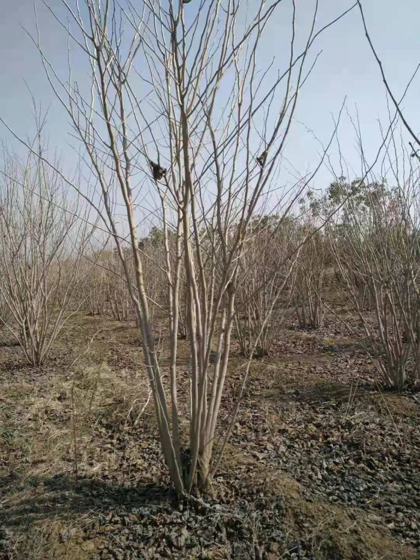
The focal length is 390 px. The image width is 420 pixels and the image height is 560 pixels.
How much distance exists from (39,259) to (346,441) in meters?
3.68

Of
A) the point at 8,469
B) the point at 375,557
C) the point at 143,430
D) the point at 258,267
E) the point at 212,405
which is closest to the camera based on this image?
the point at 375,557

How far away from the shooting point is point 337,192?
4.35 metres

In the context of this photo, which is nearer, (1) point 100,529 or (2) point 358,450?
(1) point 100,529

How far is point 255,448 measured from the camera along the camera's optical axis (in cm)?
235

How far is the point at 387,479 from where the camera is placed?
6.63 feet

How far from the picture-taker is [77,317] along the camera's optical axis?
25.8 feet

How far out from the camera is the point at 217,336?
18.2 feet

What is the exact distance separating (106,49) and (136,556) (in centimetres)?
201

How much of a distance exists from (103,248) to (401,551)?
13.5 feet

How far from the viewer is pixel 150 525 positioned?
66.1 inches

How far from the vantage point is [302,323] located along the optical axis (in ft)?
19.4

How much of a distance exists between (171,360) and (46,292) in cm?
314

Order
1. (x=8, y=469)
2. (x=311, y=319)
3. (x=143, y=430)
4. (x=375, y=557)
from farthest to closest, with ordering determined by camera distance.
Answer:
(x=311, y=319), (x=143, y=430), (x=8, y=469), (x=375, y=557)

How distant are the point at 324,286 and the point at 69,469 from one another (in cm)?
722

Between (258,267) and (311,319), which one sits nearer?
(258,267)

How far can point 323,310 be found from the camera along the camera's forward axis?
19.9ft

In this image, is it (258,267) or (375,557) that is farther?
(258,267)

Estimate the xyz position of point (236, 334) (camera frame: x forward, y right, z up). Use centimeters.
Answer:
(487, 33, -67)

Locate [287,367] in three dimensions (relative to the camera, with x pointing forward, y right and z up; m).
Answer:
(4.01, 0.79, -0.89)

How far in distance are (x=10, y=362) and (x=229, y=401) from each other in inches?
108

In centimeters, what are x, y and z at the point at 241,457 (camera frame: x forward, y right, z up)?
(222, 18, -101)

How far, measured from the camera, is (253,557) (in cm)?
151
